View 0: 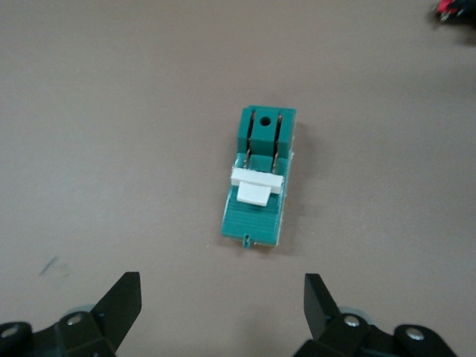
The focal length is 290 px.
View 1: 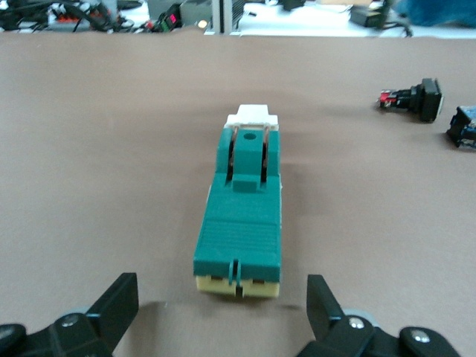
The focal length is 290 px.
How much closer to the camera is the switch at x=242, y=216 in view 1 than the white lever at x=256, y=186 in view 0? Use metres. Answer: 0.054 m
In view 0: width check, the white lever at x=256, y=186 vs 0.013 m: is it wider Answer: yes
